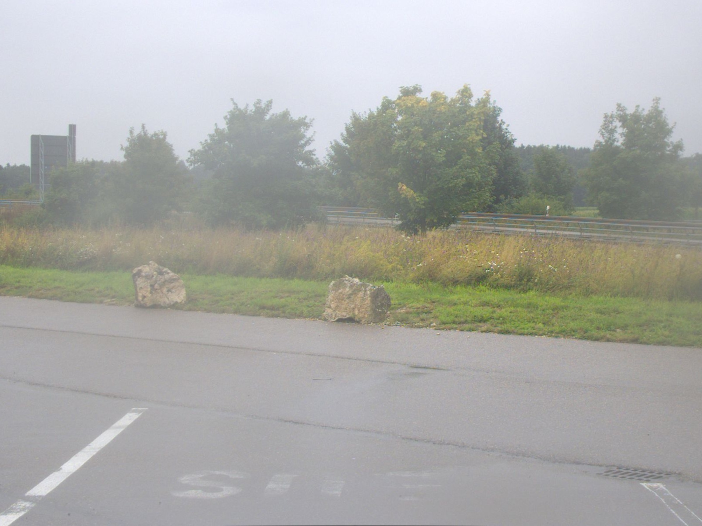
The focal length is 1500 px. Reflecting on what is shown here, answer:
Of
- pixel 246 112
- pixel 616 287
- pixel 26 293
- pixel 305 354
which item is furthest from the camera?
pixel 246 112

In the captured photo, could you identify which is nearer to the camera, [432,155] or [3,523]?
[3,523]

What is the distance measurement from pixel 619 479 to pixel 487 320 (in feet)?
33.3

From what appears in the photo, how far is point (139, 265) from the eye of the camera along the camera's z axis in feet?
94.5

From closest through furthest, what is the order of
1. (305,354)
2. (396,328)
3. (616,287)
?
1. (305,354)
2. (396,328)
3. (616,287)

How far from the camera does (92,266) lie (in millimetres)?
29880

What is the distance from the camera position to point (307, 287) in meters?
23.7

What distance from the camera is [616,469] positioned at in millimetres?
9864

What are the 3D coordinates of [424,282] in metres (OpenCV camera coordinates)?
(1.14, 0.31, 23.17)

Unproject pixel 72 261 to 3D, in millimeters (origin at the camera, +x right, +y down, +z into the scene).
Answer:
(-5652, -22, 30519)

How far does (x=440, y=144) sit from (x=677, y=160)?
1123 inches

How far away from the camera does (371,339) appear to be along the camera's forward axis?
18063 mm

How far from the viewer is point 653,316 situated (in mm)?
18674

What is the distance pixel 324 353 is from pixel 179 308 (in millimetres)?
6990

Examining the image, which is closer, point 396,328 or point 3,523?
point 3,523

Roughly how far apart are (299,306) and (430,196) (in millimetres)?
33468

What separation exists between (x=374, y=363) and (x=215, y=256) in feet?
43.2

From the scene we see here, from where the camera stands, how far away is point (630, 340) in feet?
56.5

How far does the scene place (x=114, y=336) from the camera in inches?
750

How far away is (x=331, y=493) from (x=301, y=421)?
9.98 ft

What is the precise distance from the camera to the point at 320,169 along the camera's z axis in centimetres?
7854

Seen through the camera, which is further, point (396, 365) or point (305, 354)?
point (305, 354)

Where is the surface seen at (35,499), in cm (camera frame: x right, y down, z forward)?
(-179, 133, 852)
